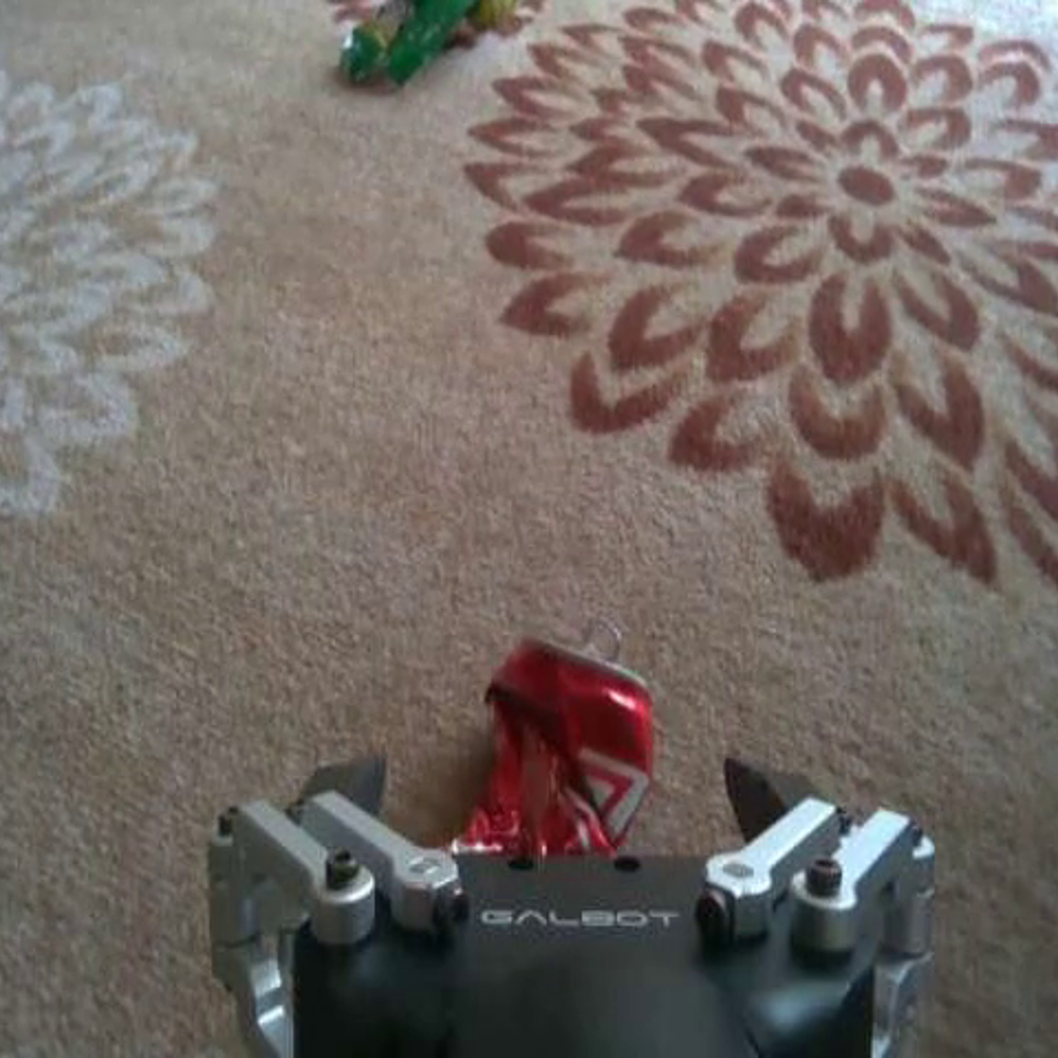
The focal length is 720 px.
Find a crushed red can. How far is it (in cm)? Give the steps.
Location: (569, 748)
Opposite edges: (494, 729), (651, 764)
Size in pixels = √((651 - 494)² + (764 - 729)²) = 161 px
Actual size ≈ 5.6 cm
Depth = focal length × actual size / size in pixels = 720 × 5.6 / 161 = 25.0 cm
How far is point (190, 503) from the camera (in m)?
0.340
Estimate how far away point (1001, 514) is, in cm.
34.9
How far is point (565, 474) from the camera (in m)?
0.357
